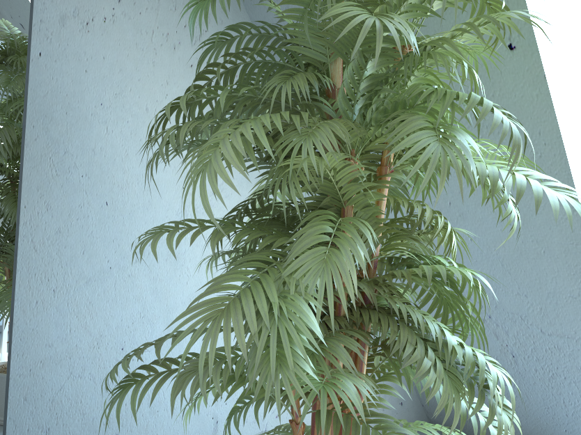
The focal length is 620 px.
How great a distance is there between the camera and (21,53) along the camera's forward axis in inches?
76.0

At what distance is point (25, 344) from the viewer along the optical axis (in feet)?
6.41

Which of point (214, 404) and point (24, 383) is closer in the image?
point (24, 383)

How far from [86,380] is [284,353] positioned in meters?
1.34

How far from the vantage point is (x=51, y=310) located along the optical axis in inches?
79.0

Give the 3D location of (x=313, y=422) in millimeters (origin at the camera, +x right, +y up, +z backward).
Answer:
(52, -473, -1424)

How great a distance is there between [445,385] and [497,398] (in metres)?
0.14

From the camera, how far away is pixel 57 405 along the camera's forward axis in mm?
2031

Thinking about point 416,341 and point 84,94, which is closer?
point 416,341

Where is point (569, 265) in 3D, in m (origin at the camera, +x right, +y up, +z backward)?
(0.96, -0.17, -2.16)

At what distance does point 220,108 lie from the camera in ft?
4.57

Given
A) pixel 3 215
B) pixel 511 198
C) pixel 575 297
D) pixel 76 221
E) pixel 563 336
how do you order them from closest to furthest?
1. pixel 511 198
2. pixel 3 215
3. pixel 76 221
4. pixel 575 297
5. pixel 563 336

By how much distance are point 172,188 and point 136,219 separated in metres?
0.18

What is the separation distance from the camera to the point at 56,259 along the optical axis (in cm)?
201

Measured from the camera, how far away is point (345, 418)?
4.04ft

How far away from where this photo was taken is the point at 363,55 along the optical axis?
50.7 inches

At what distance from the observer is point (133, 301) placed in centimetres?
220

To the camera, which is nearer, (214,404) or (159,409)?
(159,409)

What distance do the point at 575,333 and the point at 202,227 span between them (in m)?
1.72

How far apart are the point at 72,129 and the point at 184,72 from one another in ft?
1.61

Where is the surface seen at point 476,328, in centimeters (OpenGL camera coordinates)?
(45, -27, -151)

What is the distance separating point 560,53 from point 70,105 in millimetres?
1546

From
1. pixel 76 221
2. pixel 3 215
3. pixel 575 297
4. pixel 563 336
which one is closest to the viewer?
pixel 3 215
